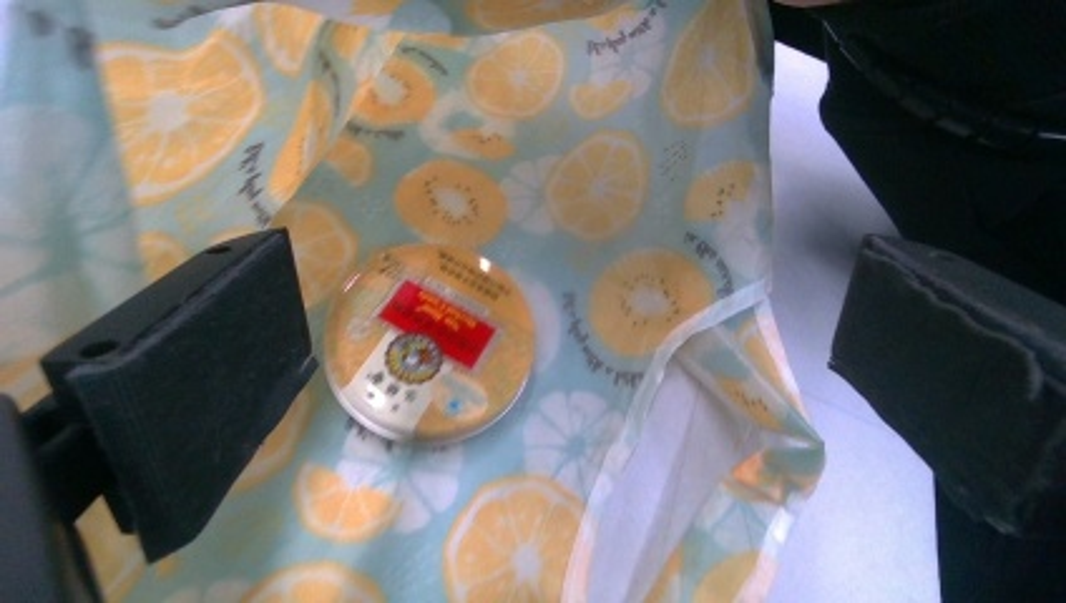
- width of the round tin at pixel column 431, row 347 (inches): 2.7
